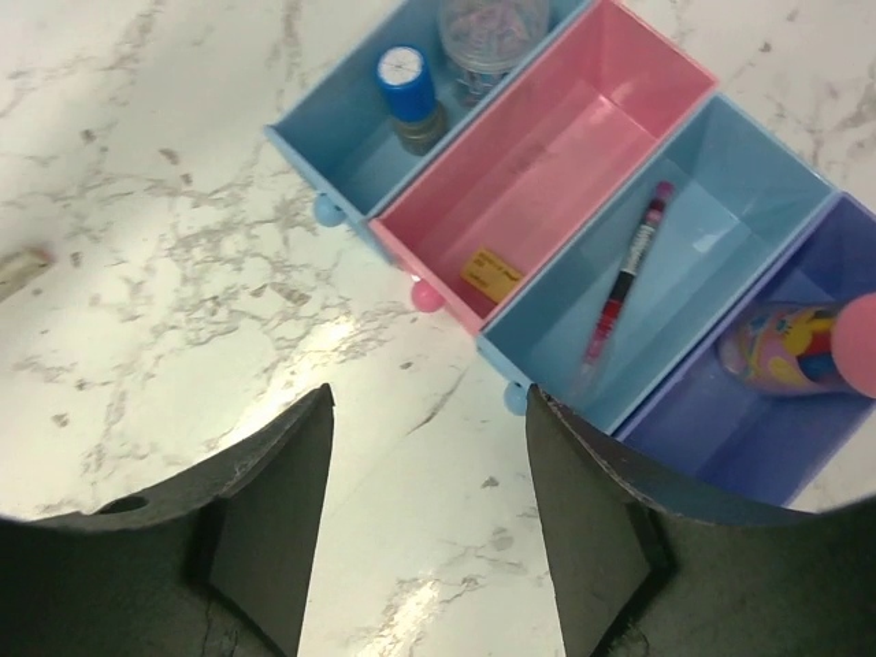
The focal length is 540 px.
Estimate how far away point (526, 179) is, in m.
0.327
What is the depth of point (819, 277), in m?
0.297
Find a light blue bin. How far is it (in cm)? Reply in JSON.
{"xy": [746, 197], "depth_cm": 29.4}
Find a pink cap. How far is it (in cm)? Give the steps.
Pixel: (853, 342)
Edges: (853, 301), (853, 386)
Size in pixels = 386 - 301 = 85 px
Actual size ~ 3.3 cm
Distance from the camera = focal length * actual size / size in pixels = 540 * 3.3 / 85 = 21.0 cm
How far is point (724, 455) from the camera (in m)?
0.297
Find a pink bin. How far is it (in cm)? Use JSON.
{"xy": [567, 133], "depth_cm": 32.8}
